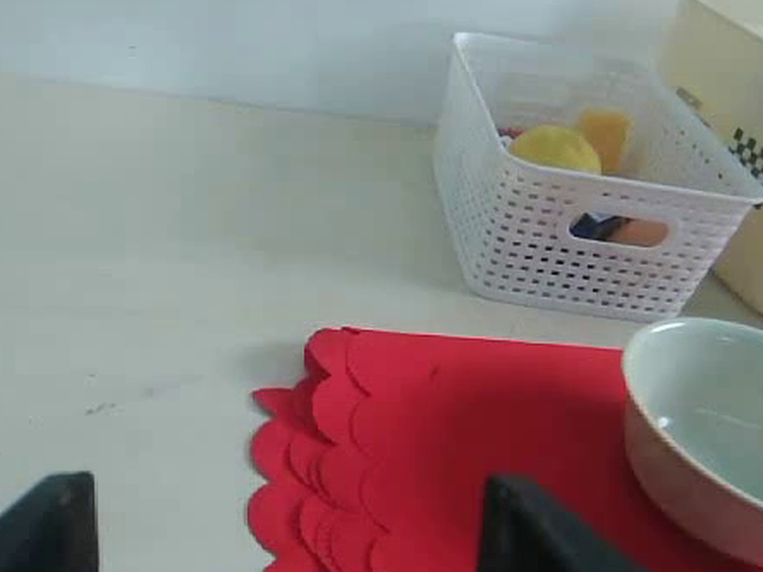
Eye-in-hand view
Tell the distance of the fingers tips to the bowl at (731, 407). Use centimeters. Roughly is fine. Spell it out.
Answer:
thirty-five centimetres
In the direction the fingers point, how far is the red cloth at (377, 454) ahead of the jaws in centimeters? Roughly is fine. Spell it out.
Answer:
twenty-two centimetres
Is the gripper currently to the right of the red cloth at (377, 454), so that it must move left? True or false?
Answer:
false
